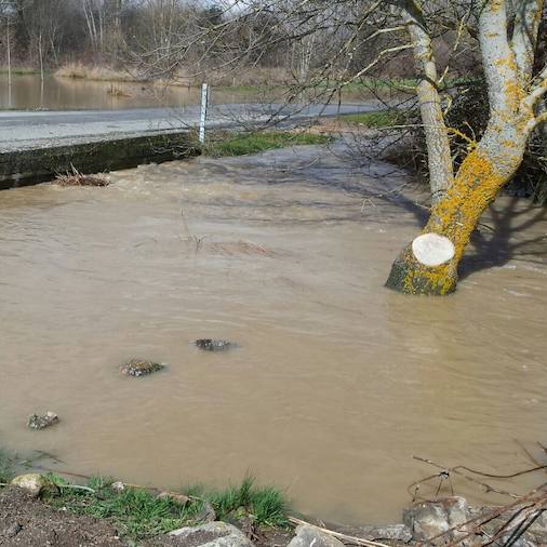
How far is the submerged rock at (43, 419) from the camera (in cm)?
520.7
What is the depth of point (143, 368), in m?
6.117
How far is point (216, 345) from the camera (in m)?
6.709
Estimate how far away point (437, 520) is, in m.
3.914
